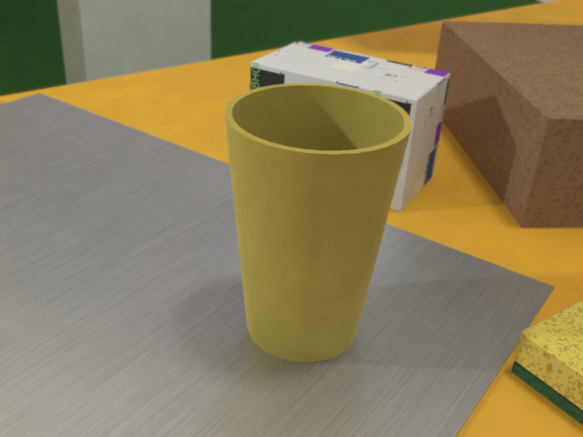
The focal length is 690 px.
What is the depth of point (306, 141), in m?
0.323
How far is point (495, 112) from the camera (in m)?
0.472
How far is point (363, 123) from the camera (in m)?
0.311
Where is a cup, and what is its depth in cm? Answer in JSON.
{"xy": [311, 208], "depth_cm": 26.4}
